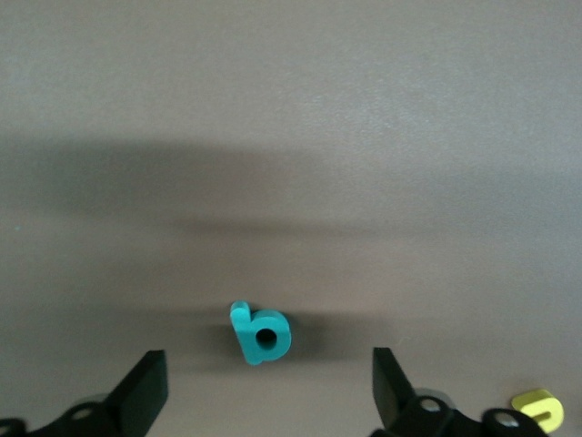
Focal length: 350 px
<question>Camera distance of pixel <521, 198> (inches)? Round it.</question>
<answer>Roughly 7 inches.</answer>
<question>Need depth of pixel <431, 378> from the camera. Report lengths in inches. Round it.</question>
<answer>That's 7 inches.</answer>
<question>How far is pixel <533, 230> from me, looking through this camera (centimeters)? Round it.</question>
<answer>It's 17 centimeters away.</answer>
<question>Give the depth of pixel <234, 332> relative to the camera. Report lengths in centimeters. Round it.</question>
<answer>Maybe 17 centimeters.</answer>
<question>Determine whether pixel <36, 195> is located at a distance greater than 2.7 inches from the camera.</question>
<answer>Yes.</answer>
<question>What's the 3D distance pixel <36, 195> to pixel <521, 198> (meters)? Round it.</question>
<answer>roughly 0.22 meters</answer>
